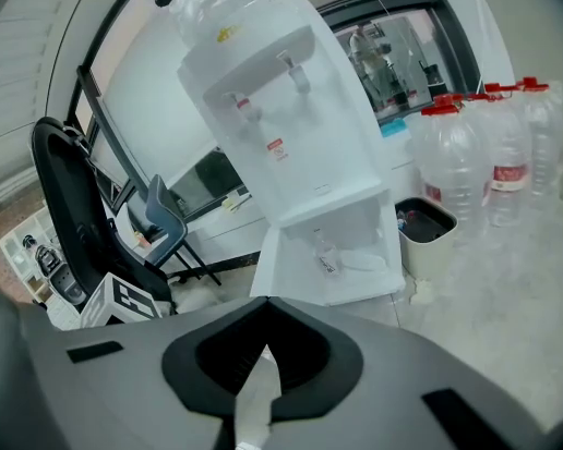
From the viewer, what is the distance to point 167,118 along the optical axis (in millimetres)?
911

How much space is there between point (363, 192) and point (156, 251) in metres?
1.15

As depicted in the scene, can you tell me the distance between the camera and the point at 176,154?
1.08m

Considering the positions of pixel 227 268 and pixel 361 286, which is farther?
pixel 227 268

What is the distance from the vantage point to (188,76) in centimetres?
23.0

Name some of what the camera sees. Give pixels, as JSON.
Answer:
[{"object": "small bin", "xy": [427, 223]}]

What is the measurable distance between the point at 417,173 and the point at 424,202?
0.15m

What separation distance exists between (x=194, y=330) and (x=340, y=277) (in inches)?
22.02

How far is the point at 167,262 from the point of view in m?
1.28

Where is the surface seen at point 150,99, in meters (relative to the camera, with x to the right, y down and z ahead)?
(-0.985, -0.949, 0.830)

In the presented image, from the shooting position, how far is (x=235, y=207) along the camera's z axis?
2.804ft

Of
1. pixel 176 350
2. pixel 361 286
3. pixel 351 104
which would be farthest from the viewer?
pixel 361 286

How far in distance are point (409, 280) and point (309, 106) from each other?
2.007 feet

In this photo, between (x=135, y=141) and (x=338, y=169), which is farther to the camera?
(x=135, y=141)

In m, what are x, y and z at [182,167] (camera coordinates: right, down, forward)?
(-0.786, -0.460, 1.141)

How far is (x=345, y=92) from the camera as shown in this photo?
0.23 meters

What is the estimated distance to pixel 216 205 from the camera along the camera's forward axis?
3.964ft

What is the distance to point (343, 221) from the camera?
46.0cm
